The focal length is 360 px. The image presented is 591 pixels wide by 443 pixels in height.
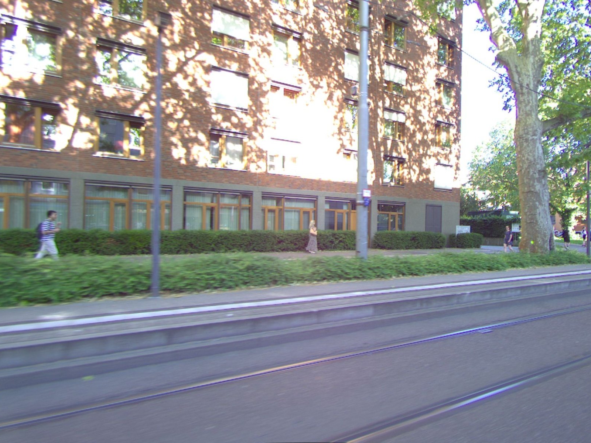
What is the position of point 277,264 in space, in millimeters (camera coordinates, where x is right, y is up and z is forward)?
(-363, -886, 7800)

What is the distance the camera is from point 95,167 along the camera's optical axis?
1631 cm

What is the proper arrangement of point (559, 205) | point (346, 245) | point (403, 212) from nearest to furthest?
point (346, 245)
point (403, 212)
point (559, 205)

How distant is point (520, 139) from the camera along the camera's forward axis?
13471 mm

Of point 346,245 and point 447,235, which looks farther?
point 447,235

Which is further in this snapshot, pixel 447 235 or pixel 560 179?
pixel 560 179

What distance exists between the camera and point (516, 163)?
13.5 m

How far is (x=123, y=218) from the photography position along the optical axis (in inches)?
668

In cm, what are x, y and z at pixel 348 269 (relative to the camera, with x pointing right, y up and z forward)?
(124, -107, 845)

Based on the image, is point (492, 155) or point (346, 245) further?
point (492, 155)

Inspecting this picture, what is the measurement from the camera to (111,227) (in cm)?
1681

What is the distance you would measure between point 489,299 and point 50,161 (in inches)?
662

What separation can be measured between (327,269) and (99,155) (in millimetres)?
12921

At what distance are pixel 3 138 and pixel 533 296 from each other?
61.3 feet

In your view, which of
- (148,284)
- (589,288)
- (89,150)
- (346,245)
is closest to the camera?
(148,284)

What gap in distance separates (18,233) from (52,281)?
9824mm

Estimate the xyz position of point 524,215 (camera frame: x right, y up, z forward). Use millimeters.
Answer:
(8613, 211, 13301)

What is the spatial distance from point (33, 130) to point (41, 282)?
12442 millimetres

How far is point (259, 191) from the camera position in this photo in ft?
65.5

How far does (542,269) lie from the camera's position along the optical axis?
10.1m

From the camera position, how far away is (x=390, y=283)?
7.34 meters

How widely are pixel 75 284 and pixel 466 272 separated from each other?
8737mm

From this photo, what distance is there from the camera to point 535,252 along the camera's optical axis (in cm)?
1273
